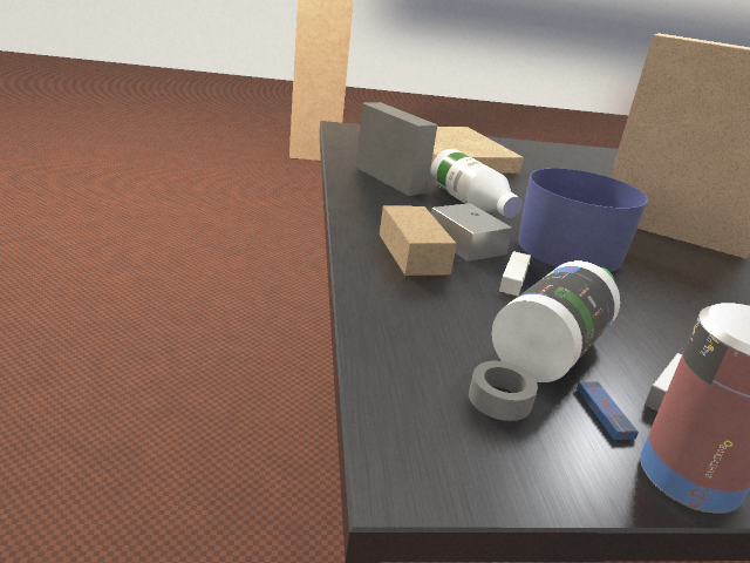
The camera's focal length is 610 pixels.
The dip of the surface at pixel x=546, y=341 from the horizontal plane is 90 degrees.
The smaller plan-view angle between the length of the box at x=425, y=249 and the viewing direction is 18 degrees.
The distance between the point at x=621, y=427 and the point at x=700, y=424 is 8.1 cm.
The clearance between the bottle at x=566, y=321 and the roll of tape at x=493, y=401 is 1.5 cm.
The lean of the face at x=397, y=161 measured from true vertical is 0 degrees.
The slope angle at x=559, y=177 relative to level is 88 degrees.
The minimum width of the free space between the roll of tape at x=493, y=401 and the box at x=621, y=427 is 4.5 cm.
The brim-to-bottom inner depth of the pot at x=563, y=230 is 7.9 cm.
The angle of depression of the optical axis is 27 degrees.
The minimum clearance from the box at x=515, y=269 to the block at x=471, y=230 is 2.4 cm.
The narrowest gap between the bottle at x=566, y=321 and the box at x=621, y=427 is 1.3 cm.
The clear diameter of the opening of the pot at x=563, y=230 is 13.2 cm.
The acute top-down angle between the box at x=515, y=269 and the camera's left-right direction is 70 degrees.
